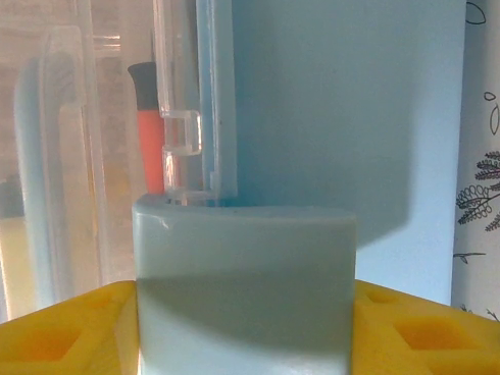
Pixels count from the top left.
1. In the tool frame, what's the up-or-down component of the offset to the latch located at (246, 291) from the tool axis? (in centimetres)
Up 1.4 centimetres.
